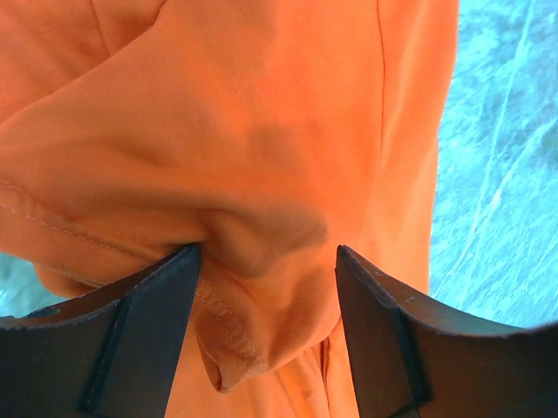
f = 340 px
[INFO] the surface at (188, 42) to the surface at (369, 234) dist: 12.9 centimetres.
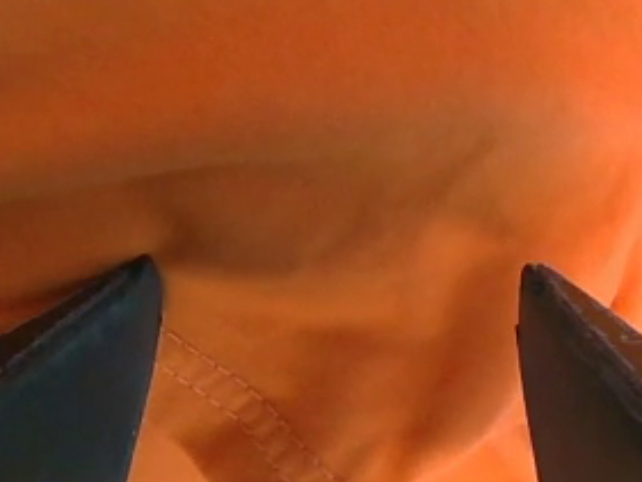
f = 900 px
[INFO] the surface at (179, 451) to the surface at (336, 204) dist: 6.2 centimetres.
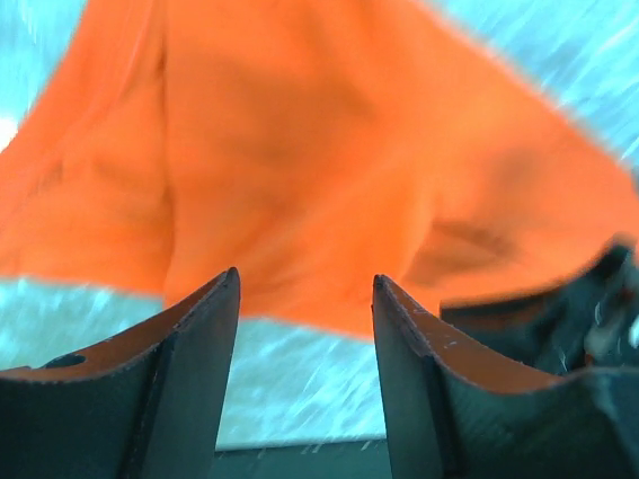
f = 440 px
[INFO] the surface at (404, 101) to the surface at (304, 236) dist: 10.3 centimetres.
